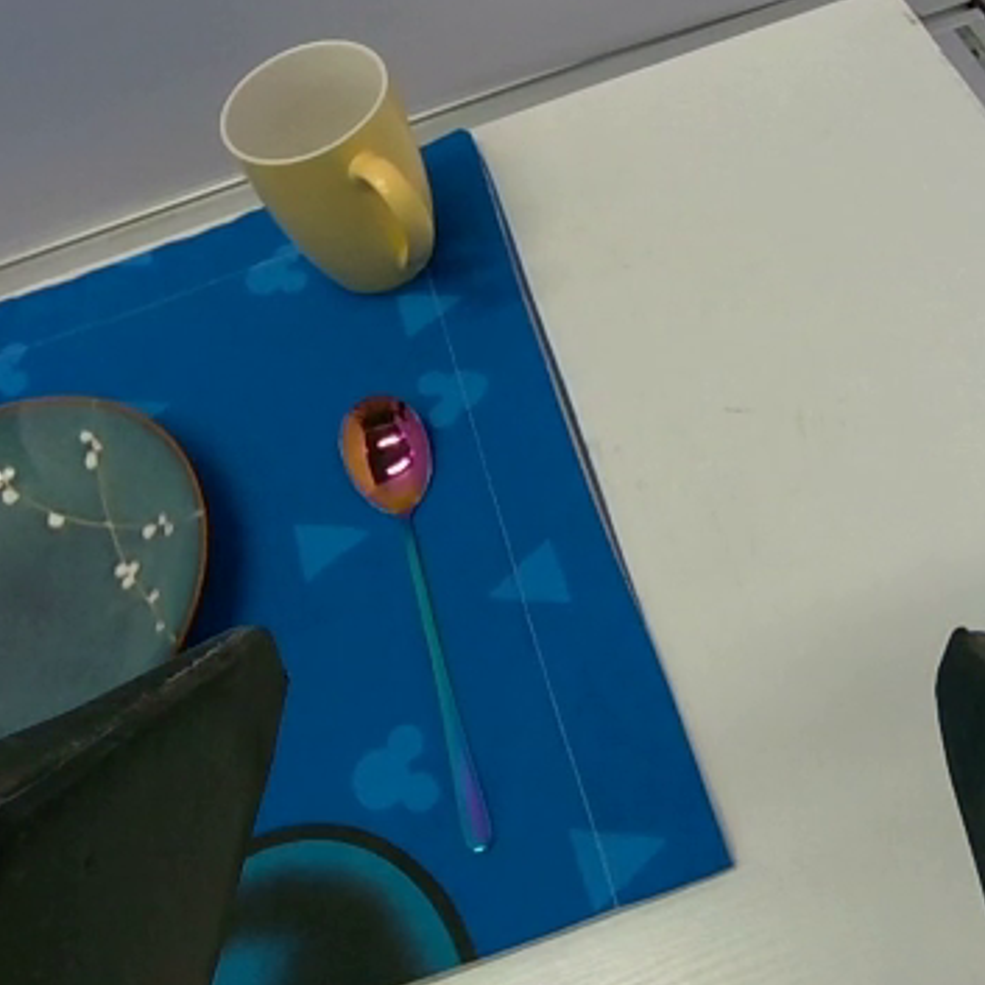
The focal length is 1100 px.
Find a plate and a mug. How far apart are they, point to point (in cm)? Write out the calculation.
Plate: at (12, 570), depth ≈ 50.6 cm
Mug: at (305, 118), depth ≈ 52.0 cm
Difference across the image ≈ 25.2 cm
Depth difference = 52.0 - 50.6 = 1.4 cm
Distance = √(difference across the image² + depth difference²) = √(25.2² + 1.4²) = 25.2 cm
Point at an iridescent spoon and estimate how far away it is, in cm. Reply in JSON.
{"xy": [383, 445], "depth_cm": 48.3}
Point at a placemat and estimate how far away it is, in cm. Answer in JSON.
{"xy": [210, 333], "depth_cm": 56.7}
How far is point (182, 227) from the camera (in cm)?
62.8
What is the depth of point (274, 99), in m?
0.512
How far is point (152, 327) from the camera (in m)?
0.577
